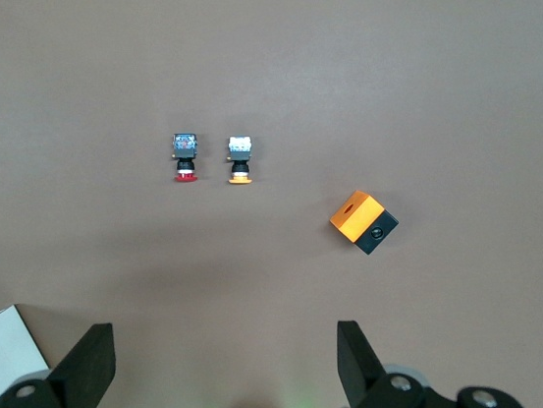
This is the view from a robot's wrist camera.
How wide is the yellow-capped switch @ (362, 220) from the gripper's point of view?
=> 0.082 m.
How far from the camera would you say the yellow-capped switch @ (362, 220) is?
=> 0.589 m.
